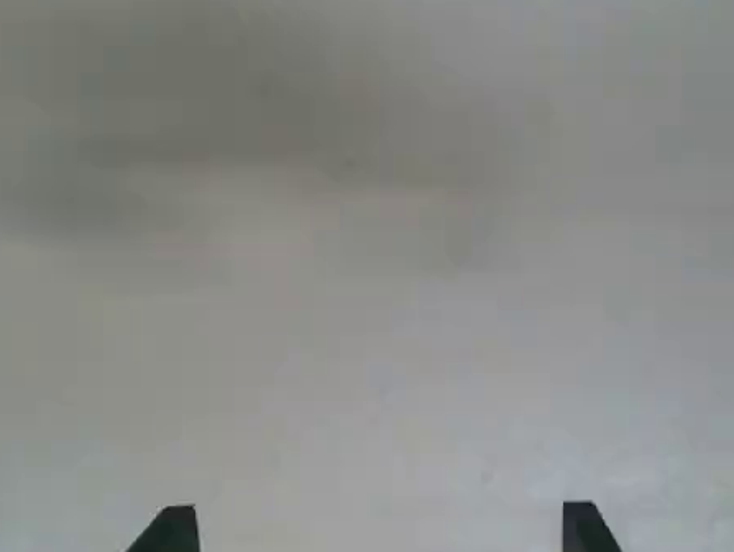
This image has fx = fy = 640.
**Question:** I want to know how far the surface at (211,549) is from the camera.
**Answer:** The distance between the lens and the surface at (211,549) is 24.6 centimeters.

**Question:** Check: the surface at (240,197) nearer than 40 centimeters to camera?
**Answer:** Yep

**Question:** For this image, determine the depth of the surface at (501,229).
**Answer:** From where the picture was taken, the surface at (501,229) is about 22.4 centimeters away.

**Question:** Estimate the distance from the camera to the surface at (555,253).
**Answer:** In camera coordinates, the surface at (555,253) has a depth of 22.4 centimeters.

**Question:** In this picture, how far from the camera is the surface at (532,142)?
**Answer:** The scene depth at the surface at (532,142) is 21.9 centimeters.

